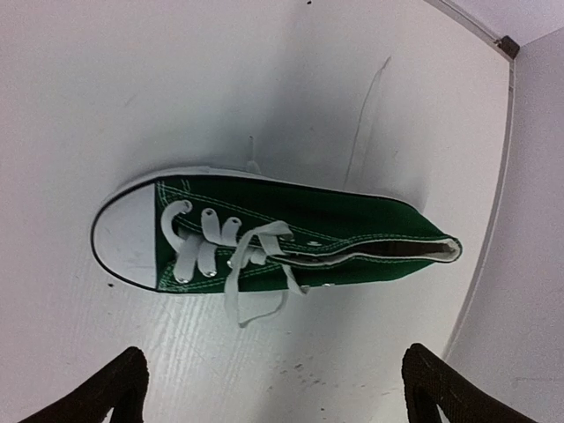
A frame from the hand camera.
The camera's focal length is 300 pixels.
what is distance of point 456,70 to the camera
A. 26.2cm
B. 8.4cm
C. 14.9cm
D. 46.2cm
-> A.
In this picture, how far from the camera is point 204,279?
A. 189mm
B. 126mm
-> A.
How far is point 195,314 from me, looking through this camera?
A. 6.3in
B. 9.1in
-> B.
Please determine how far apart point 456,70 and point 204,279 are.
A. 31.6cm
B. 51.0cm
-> A.
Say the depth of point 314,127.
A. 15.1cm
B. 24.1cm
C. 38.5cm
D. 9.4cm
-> B.
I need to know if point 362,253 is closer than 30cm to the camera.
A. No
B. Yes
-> B.
